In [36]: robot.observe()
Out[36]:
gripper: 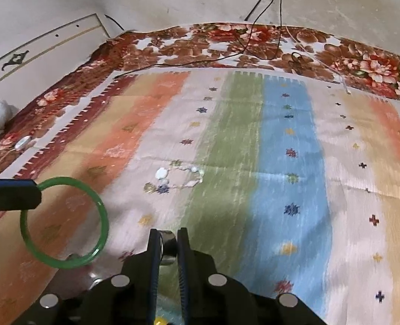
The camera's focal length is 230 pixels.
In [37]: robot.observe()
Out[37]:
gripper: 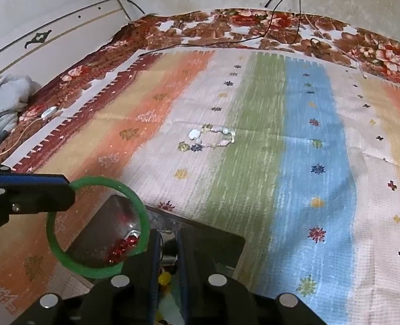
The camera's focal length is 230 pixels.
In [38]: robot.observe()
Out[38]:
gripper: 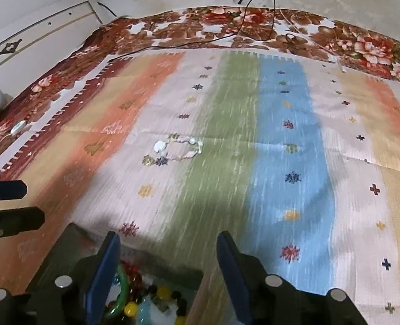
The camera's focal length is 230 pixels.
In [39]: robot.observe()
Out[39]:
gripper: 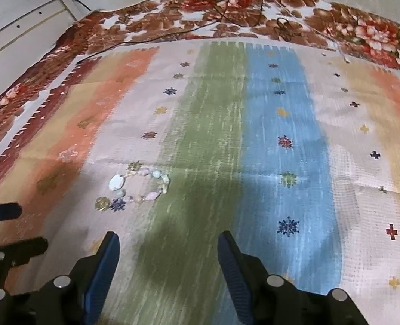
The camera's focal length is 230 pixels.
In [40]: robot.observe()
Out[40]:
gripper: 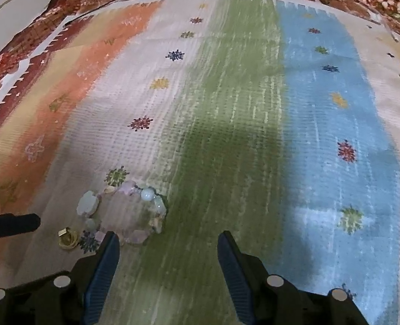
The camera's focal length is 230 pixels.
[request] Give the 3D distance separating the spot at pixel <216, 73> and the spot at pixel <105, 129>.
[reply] 5.3 in
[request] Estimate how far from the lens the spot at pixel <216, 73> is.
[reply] 9.6 in
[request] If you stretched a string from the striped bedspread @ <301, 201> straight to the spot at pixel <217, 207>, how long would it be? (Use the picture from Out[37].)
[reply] 4.4 in
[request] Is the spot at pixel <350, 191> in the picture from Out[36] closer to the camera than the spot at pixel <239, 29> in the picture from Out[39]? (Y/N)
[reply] Y
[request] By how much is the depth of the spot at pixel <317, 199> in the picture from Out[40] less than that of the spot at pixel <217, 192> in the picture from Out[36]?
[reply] 7.0 in
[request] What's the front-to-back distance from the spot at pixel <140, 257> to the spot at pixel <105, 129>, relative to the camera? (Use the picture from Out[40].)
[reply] 2.7 in
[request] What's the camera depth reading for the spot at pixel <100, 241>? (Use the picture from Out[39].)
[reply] 8.8 in
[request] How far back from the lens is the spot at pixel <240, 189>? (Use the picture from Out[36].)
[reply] 13.1 in
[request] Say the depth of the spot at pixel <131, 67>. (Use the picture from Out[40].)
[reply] 10.7 in
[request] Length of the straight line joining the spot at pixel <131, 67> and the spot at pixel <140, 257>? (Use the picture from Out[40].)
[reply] 9.2 in
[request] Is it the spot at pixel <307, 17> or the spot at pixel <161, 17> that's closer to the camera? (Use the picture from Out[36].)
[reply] the spot at pixel <307, 17>
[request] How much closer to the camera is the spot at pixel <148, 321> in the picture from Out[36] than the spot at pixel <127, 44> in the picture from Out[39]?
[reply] 22.0 in
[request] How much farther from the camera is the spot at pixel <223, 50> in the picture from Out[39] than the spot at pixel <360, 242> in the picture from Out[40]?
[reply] 14.4 in
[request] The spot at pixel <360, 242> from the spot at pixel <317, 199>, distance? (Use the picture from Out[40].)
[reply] 1.9 in
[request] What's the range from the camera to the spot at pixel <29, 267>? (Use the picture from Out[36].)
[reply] 9.1 in
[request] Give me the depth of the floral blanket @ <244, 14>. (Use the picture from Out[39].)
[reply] 25.8 in
